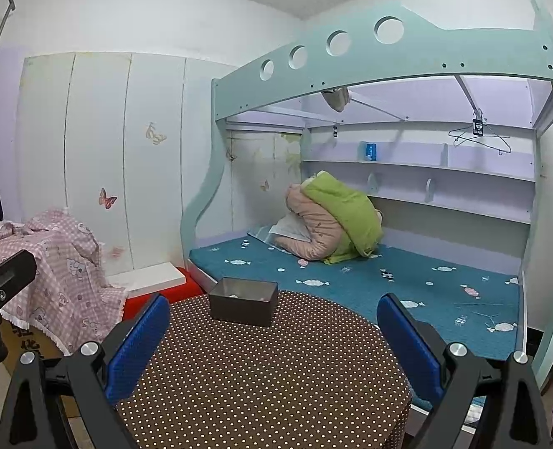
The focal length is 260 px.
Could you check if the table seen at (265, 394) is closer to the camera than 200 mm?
nope

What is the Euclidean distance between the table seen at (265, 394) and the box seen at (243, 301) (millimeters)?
217

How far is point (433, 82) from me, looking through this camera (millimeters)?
1293

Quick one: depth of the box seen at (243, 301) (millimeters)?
530

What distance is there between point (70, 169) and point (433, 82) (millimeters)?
2365

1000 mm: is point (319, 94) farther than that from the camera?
yep

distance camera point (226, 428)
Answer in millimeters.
279

